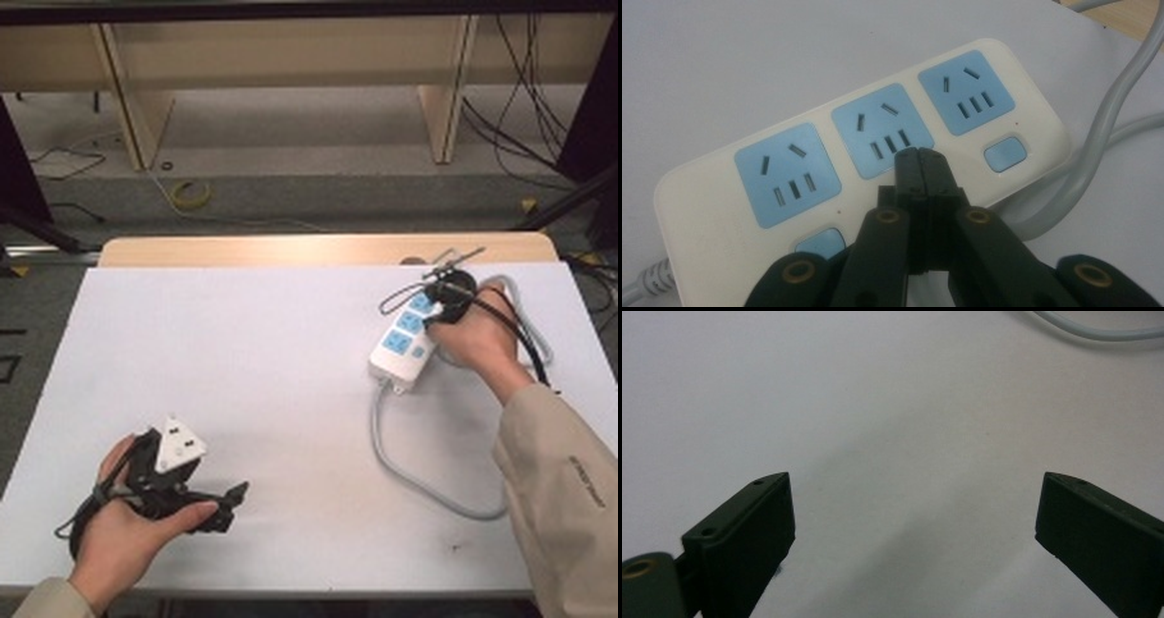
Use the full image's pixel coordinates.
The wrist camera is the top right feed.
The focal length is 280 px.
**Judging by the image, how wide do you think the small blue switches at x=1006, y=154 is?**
about 1.1 cm

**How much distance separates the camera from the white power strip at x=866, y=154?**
about 11.3 cm

